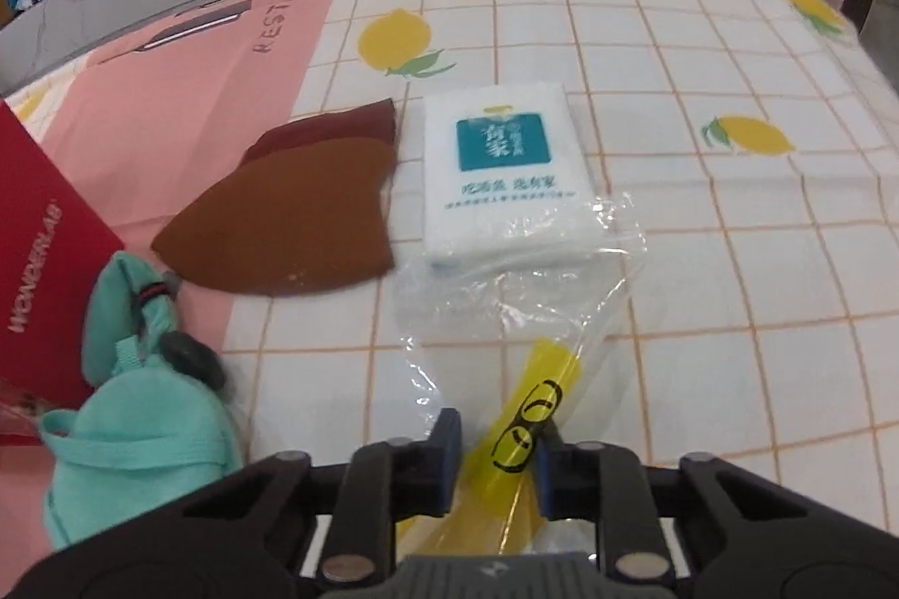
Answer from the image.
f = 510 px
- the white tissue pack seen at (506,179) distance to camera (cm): 20.0
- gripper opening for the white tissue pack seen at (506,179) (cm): 6.8
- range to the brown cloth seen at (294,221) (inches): 8.0
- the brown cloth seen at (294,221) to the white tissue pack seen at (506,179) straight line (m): 0.092
